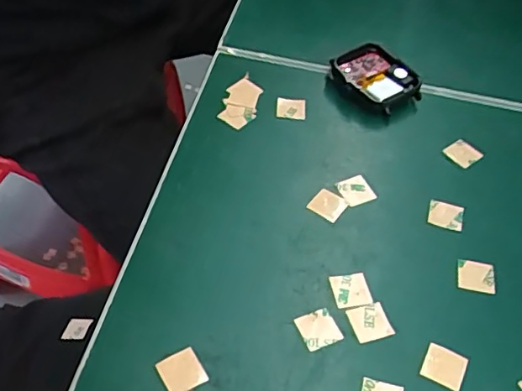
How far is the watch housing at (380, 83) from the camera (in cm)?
31.5
